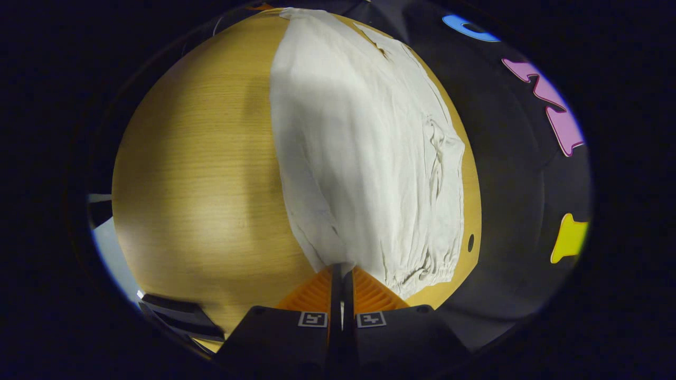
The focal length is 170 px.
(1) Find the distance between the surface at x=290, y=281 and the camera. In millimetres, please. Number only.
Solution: 118
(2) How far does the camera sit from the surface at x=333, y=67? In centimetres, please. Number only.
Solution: 14.6
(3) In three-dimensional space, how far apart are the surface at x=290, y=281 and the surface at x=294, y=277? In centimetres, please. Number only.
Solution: 0.5
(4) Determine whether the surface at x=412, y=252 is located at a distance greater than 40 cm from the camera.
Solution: No
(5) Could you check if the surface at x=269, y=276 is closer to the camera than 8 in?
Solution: Yes
